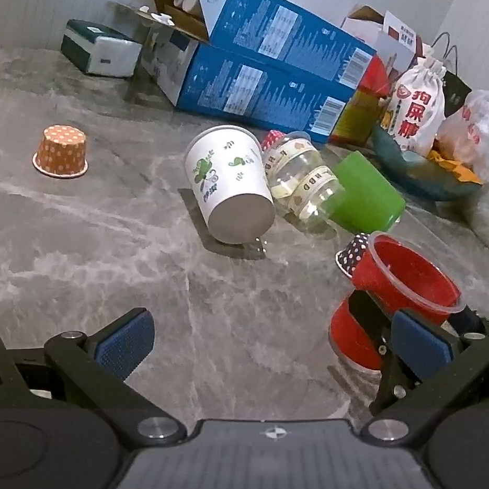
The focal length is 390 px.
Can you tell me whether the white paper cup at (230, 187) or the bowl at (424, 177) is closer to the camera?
For the white paper cup at (230, 187) versus the bowl at (424, 177), closer to the camera is the white paper cup.
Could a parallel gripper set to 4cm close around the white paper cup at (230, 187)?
No
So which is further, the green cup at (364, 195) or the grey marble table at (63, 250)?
Of the green cup at (364, 195) and the grey marble table at (63, 250), the more distant from the viewpoint is the green cup.
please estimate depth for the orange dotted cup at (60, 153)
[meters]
The depth of the orange dotted cup at (60, 153) is 0.271m.
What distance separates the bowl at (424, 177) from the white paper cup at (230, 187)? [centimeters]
The segment joining the bowl at (424, 177) and the white paper cup at (230, 187) has a length of 46.8cm.
